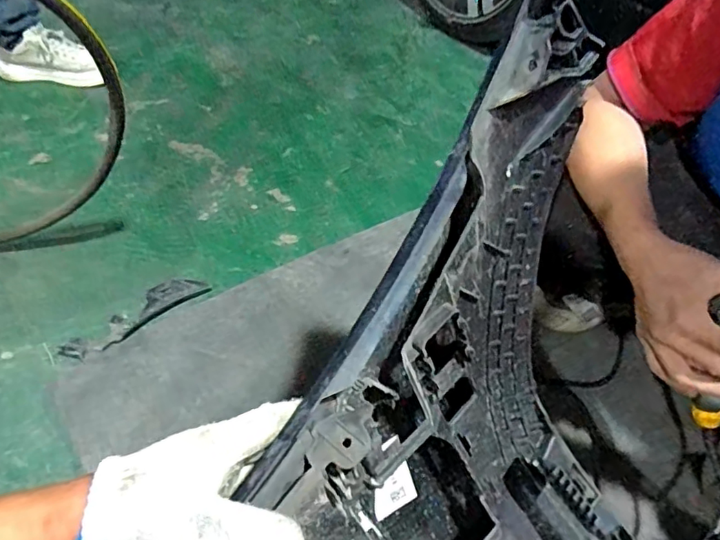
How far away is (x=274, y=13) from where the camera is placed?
5.582ft

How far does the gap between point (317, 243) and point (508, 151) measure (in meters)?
0.727

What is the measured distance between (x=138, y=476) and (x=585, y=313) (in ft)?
2.744

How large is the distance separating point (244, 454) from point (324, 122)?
1.127 metres

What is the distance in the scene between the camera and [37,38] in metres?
1.265

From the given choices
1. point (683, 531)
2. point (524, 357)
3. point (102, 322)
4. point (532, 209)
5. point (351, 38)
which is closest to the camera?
point (532, 209)

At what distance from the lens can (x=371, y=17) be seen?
1843 millimetres

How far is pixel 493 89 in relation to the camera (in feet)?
1.156

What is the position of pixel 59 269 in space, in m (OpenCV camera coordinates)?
(-0.548, -0.001, 0.927)

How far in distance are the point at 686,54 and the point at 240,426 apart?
558 mm

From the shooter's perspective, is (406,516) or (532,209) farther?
(406,516)

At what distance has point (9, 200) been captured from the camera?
101.8cm

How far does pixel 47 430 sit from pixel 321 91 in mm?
1086

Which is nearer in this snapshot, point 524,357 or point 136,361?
point 524,357

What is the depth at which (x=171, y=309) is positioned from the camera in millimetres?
899

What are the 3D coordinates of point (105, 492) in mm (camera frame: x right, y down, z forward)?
(-153, 133, 306)

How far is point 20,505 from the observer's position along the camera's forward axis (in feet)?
0.991

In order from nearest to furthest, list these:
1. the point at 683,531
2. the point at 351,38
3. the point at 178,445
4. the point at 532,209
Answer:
the point at 178,445
the point at 532,209
the point at 683,531
the point at 351,38

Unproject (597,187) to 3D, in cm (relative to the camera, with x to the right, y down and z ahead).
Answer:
(25.1, -8.8, 56.3)

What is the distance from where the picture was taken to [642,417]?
0.869 meters

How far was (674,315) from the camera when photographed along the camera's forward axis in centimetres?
45.8

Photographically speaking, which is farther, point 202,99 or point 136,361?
point 202,99

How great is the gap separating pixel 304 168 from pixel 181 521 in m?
1.030
